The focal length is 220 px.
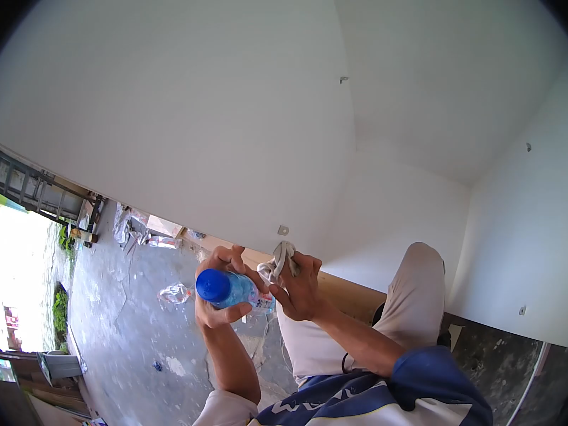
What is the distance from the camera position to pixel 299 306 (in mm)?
372

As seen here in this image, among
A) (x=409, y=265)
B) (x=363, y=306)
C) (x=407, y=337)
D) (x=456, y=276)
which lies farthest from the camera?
(x=363, y=306)

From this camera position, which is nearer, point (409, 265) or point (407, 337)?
point (407, 337)

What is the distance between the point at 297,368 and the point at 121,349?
1379mm

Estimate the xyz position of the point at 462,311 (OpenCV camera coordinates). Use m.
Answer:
(0.472, 0.253, 0.394)

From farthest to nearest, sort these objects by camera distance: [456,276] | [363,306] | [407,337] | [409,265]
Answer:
[363,306]
[456,276]
[409,265]
[407,337]

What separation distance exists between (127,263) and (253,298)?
1.292m

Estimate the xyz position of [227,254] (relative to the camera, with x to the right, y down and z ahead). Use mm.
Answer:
(-76, 54, 282)

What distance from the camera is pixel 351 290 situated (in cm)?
67.9

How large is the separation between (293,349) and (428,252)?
445 mm

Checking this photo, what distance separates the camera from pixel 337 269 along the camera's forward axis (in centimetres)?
66.6

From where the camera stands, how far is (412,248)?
432mm

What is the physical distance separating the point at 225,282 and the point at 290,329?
431 mm

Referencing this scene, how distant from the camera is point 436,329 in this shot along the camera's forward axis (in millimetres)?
347

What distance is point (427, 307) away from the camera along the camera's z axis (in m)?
0.357

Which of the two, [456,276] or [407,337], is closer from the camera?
[407,337]

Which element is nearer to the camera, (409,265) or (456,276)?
(409,265)

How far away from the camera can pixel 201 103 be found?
1215 mm

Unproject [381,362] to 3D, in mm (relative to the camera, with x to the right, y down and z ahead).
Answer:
(183, 281, 314)

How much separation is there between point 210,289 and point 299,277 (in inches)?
7.06

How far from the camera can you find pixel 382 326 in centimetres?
42.4

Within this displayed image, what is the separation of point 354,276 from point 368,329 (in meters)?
0.290

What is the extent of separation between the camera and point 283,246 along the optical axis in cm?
36.0
